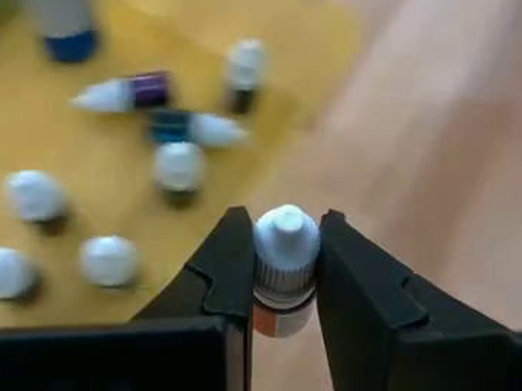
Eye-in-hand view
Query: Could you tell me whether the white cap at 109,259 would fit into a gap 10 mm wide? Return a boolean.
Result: false
